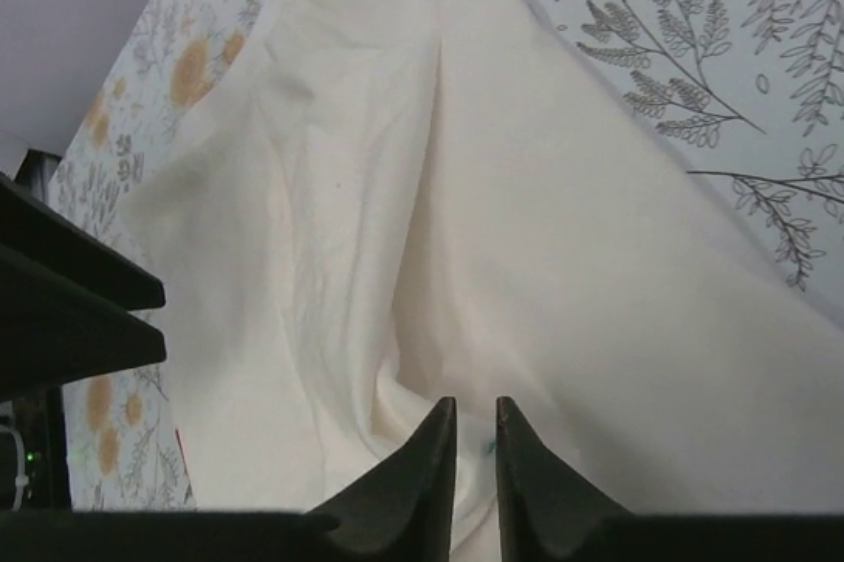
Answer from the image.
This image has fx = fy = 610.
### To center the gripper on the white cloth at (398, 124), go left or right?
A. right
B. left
B.

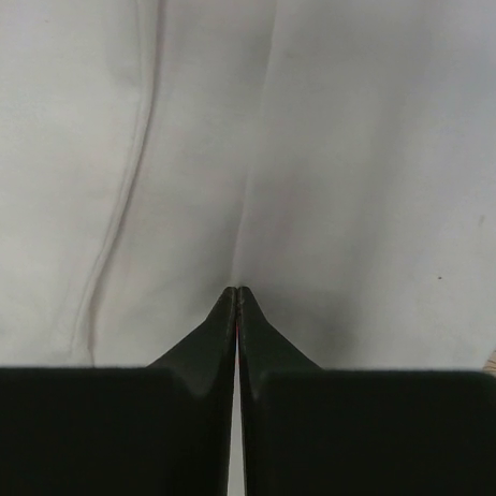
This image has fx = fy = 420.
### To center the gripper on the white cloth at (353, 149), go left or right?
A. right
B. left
A.

